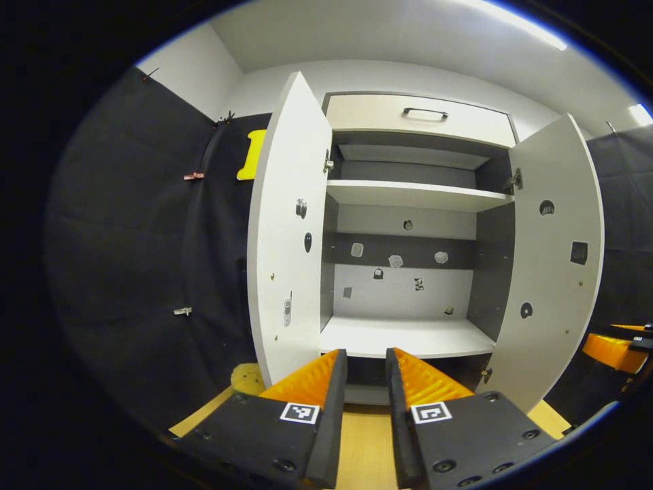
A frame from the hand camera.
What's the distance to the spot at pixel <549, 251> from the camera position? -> around 0.242 m
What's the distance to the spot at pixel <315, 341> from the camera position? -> around 0.465 m
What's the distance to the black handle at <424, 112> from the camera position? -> around 0.409 m
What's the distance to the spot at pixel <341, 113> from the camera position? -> around 0.463 m
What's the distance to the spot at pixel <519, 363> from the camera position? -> around 0.258 m
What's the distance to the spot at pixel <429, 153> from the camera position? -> around 0.547 m
